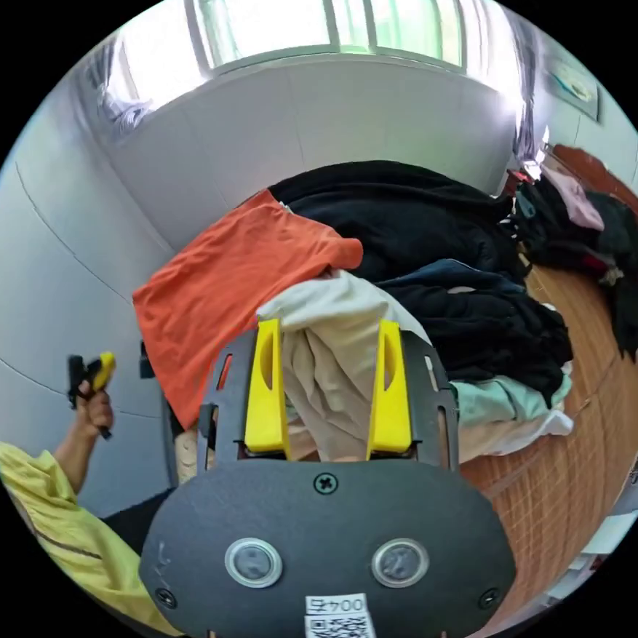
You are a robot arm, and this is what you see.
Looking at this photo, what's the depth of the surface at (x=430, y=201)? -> ~32.4 cm
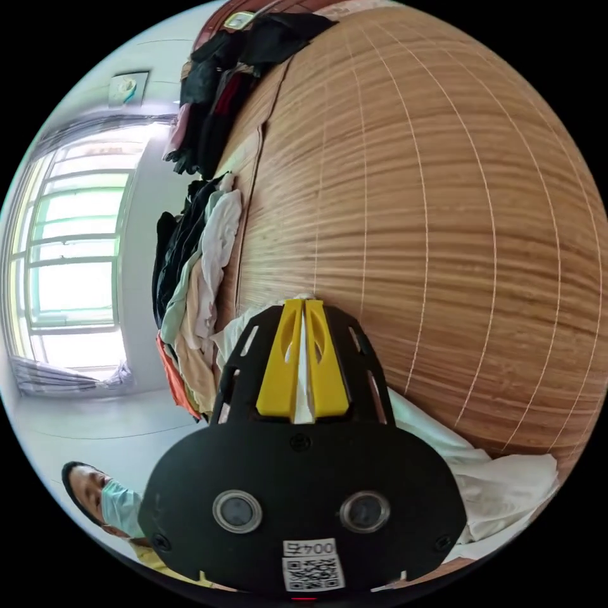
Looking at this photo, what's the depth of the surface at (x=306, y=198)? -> ~21.3 cm
